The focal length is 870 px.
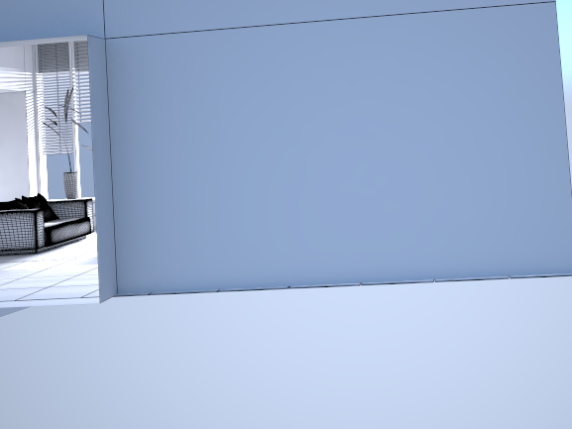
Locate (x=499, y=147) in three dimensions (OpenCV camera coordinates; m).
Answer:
(1.75, -0.54, 7.10)

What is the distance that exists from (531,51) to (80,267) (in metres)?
5.42

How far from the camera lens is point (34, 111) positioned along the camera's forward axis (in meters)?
14.6

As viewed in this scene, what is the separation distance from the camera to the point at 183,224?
7.72m

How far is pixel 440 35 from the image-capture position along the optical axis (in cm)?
709

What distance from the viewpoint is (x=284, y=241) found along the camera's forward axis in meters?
7.56

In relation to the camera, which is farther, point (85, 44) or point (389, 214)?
point (85, 44)

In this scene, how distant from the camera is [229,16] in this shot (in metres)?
7.45

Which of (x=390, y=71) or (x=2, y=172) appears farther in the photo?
(x=2, y=172)

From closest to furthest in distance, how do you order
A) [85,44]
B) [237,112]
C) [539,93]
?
[539,93] < [237,112] < [85,44]

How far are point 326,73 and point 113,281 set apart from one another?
2553mm

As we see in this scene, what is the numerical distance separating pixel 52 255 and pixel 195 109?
13.9ft

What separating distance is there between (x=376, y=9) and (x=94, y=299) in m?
3.42

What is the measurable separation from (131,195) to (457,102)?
2928mm

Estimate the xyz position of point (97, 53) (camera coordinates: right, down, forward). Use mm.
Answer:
(-1622, -1382, 7549)

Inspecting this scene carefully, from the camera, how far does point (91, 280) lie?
8786mm

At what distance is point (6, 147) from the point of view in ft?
47.4

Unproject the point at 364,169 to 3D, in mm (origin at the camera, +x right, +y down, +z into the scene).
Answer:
(654, -366, 7349)

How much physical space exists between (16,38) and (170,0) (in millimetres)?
1452

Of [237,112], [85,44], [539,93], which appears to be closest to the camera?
[539,93]

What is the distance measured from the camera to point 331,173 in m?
7.41

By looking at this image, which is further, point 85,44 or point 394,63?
point 85,44

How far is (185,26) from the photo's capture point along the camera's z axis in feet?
24.7
